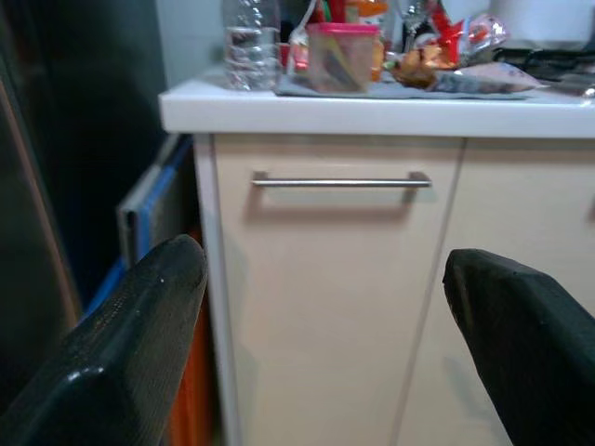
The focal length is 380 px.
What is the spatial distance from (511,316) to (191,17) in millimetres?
946

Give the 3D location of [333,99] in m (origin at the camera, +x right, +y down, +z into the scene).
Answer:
(0.033, -0.126, 0.390)

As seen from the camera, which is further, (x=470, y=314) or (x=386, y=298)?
(x=386, y=298)

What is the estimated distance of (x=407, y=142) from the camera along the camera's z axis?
42.4cm

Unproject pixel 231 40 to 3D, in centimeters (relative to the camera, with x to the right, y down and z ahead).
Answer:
(-7.3, -19.1, 39.7)

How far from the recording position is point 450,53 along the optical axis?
1.396 ft

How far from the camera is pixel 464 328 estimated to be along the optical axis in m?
0.093

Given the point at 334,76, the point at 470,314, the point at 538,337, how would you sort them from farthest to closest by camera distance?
the point at 334,76 → the point at 470,314 → the point at 538,337

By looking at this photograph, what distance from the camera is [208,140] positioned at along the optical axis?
0.410 metres

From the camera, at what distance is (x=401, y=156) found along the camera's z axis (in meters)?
0.432

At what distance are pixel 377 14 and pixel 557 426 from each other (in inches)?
19.71

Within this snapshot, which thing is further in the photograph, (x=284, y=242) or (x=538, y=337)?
(x=284, y=242)

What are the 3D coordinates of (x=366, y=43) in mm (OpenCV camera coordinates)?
(66, -180, 380)

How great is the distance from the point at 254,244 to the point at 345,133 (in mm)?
180

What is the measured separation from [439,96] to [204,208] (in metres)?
0.298

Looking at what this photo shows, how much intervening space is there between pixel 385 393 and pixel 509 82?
1.709ft

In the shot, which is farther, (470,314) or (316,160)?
(316,160)

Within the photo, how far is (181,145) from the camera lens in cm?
48.2

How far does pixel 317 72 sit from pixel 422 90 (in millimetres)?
133

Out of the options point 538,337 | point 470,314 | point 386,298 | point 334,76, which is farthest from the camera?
point 386,298

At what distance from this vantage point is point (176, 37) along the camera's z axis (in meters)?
0.853

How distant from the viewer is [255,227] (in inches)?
18.34

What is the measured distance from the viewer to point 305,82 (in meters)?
0.454
